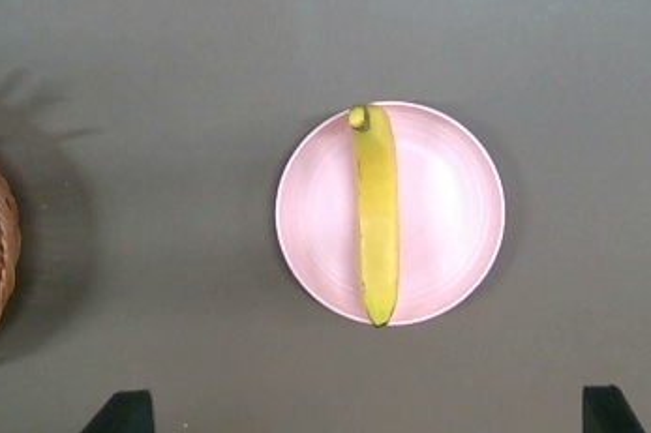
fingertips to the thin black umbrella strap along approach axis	Not in this picture.
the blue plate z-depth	No blue plate visible.
